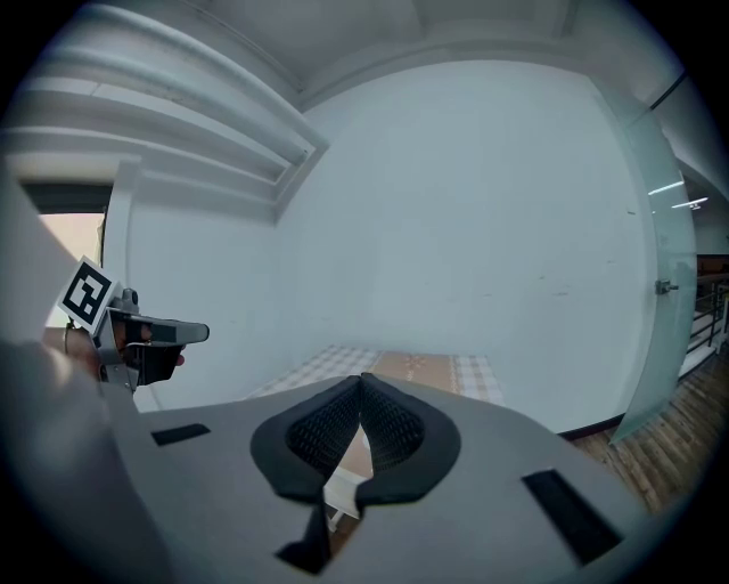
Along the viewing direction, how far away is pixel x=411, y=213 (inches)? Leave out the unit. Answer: 31.0
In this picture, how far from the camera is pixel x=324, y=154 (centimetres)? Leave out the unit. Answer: 95.3
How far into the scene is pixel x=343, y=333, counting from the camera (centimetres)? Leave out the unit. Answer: 99.8
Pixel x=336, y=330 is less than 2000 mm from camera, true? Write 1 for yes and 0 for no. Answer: 1
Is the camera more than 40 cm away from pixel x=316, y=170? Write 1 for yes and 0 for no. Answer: 1
